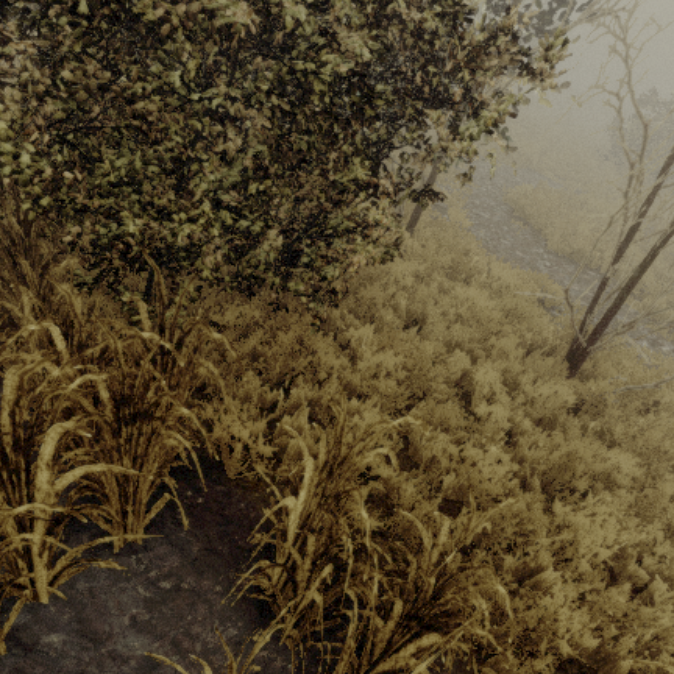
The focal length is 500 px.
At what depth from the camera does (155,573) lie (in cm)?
335

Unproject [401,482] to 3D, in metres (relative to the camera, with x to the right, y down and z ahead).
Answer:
(0.58, 1.33, 4.41)

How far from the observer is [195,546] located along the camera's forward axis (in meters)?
3.59

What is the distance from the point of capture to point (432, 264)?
8169mm

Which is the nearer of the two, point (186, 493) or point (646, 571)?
point (186, 493)

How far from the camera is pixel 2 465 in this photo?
7.24 feet

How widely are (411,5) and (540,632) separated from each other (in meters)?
4.90

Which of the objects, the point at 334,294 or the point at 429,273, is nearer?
the point at 334,294

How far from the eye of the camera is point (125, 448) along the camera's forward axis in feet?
9.56

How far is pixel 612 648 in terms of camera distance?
3677mm

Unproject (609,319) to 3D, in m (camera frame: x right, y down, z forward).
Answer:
(3.31, -0.19, 6.17)

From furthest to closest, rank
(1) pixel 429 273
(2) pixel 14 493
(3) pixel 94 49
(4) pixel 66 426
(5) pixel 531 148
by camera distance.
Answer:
(5) pixel 531 148
(1) pixel 429 273
(3) pixel 94 49
(2) pixel 14 493
(4) pixel 66 426

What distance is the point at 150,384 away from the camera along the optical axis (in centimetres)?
345

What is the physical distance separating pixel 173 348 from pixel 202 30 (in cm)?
193

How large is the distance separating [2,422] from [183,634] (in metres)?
1.74

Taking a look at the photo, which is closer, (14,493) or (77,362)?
(14,493)

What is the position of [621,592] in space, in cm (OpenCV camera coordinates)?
(236, 212, 398)

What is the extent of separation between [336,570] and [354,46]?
3210 millimetres

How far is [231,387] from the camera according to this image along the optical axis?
471cm

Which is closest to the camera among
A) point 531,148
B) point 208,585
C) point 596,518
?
point 208,585

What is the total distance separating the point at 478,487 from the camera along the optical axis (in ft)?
14.9
